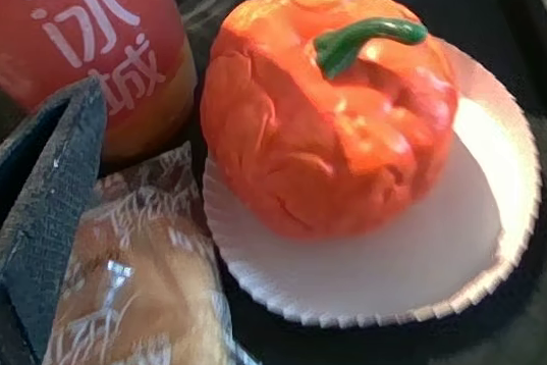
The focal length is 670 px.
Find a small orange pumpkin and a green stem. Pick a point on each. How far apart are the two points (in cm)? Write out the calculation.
Small orange pumpkin: pixel (331, 96), depth: about 16.8 cm
Green stem: pixel (340, 42), depth: about 16.9 cm
Difference across the image: about 1.4 cm
Depth difference = 16.9 - 16.8 = 0.1 cm
Total distance = sqrt(difference across the image^2 + depth difference^2) = sqrt(1.4^2 + 0.1^2) = 1.4 cm
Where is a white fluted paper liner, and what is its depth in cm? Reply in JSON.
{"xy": [403, 274], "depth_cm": 18.9}
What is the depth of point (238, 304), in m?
0.191
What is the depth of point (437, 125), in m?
0.172
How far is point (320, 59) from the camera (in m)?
0.170
